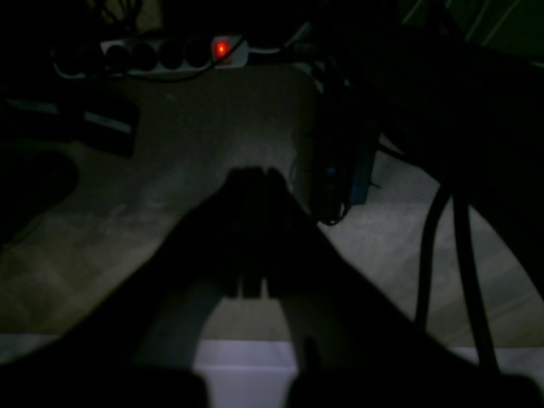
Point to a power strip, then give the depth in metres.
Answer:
[174,54], 0.409 metres

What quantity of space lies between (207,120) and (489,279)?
87.8 cm

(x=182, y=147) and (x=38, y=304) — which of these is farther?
(x=38, y=304)

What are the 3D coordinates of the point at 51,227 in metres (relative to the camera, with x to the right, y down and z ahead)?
(-0.568, 0.060, 0.747)

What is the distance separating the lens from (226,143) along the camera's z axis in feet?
2.06

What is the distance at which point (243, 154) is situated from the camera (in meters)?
0.64

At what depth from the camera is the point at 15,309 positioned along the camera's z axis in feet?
3.07

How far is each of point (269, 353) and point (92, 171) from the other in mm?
747

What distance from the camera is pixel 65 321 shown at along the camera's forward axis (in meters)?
0.97

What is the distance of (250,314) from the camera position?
0.91 meters

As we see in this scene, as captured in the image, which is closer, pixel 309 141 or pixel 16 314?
pixel 309 141

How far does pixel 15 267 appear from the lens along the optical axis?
828 millimetres

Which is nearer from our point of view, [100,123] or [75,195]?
[100,123]

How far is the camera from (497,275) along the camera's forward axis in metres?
0.90

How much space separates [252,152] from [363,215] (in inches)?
12.53

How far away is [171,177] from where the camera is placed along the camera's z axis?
2.200 ft

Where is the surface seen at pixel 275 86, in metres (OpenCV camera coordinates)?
(0.005, -0.216, 0.570)

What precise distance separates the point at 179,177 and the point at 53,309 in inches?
27.37
